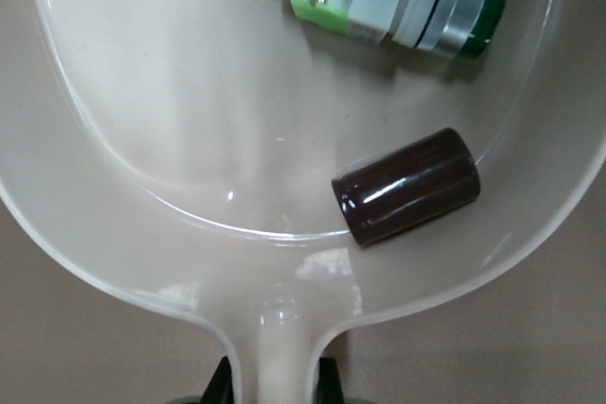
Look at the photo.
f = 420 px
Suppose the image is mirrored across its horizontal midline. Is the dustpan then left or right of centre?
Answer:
Left.
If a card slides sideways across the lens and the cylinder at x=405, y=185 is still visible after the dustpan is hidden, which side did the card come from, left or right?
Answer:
Left.
